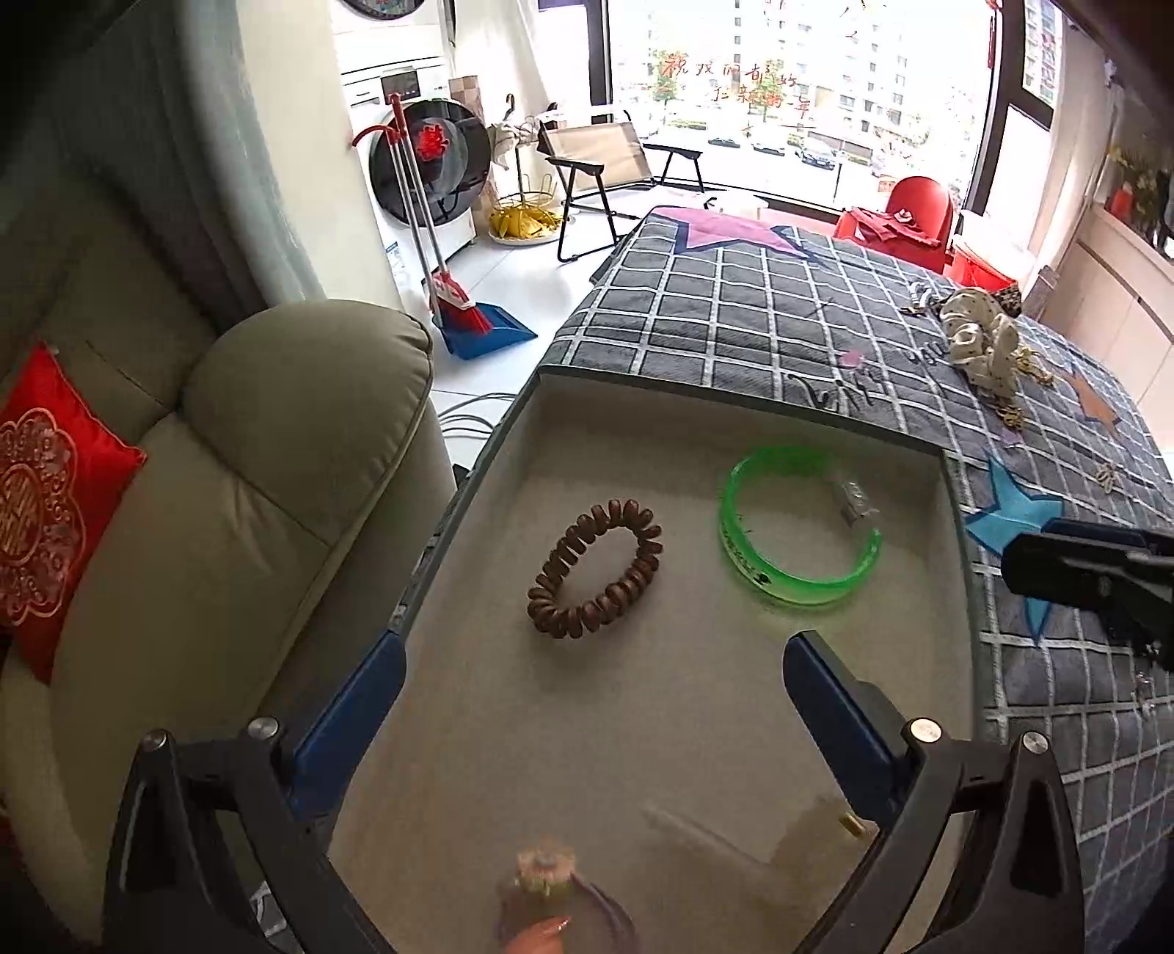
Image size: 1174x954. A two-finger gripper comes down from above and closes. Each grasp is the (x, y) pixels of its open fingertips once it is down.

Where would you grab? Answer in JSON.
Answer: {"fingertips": [[545, 532], [657, 619]]}

